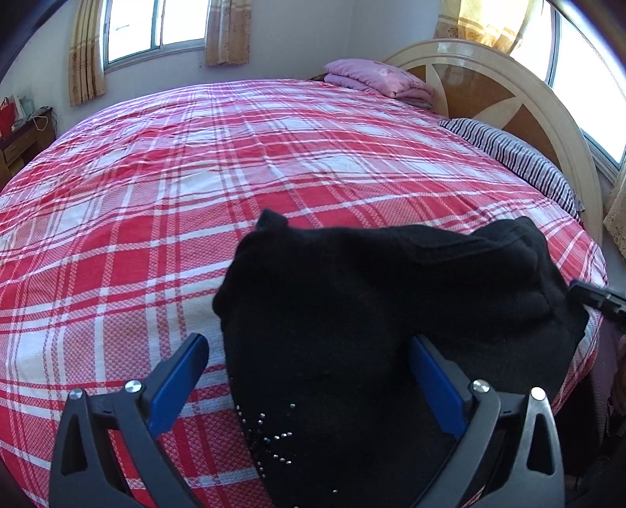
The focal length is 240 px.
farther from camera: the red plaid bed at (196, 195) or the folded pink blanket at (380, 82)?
folded pink blanket
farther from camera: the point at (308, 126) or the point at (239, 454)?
point at (308, 126)
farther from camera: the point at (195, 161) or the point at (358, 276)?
point at (195, 161)
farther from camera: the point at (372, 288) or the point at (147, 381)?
point at (372, 288)
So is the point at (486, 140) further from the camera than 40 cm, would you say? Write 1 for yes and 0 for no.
1
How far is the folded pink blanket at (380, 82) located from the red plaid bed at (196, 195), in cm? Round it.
116
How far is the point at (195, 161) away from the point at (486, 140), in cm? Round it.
90
